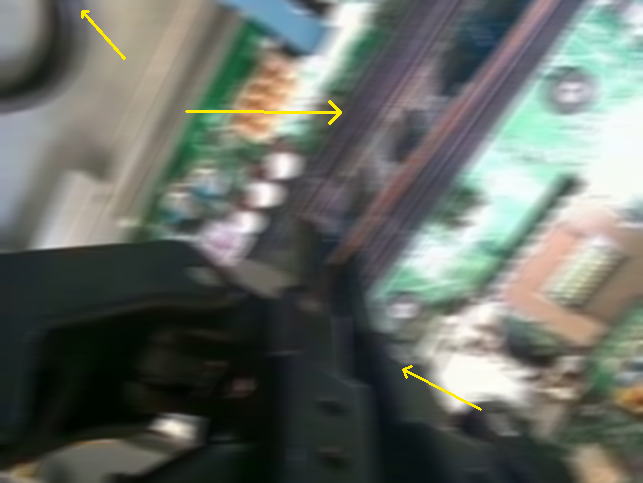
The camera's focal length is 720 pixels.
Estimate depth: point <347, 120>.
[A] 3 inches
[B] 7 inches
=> B
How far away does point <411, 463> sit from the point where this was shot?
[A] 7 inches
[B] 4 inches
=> B
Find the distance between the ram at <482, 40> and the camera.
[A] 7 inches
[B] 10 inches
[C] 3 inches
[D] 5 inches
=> A
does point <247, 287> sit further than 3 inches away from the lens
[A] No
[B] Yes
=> B
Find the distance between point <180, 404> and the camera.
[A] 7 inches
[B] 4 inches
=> B
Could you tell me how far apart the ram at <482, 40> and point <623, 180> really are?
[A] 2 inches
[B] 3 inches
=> A
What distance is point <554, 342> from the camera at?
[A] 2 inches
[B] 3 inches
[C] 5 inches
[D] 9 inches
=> D
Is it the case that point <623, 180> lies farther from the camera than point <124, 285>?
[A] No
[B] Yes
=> B
